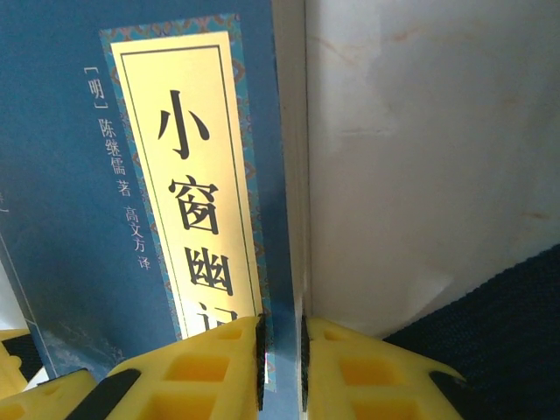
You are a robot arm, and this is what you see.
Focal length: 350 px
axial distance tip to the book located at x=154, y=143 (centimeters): 0.8
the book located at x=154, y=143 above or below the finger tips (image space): above
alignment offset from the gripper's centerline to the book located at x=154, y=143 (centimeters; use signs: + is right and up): -3.0, 5.1
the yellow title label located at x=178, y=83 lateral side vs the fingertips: left
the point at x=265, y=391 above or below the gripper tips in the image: below
